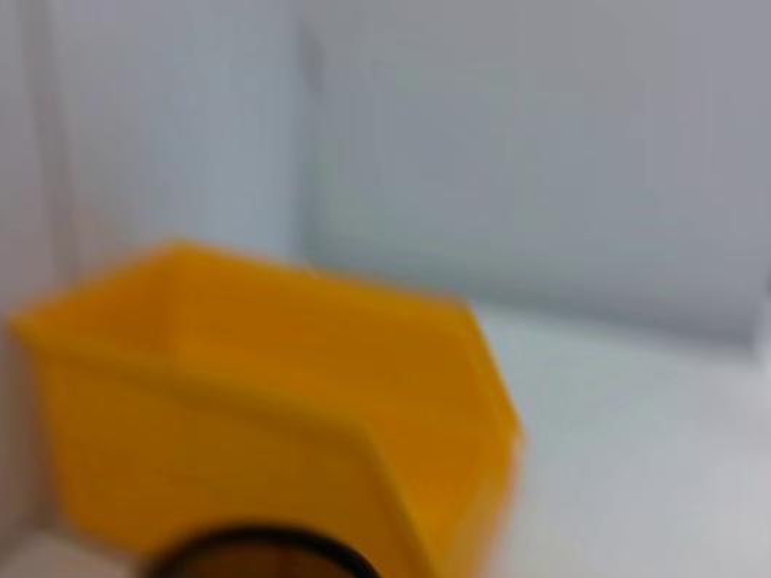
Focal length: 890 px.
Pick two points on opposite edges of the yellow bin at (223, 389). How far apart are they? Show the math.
Actual size ≈ 24.3 cm
Edges: (37, 381), (510, 486)
Apparent size = √((510 - 37)² + (486 - 381)²) = 485 px
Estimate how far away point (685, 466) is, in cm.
57.2
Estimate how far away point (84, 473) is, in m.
0.454
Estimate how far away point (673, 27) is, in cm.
69.0
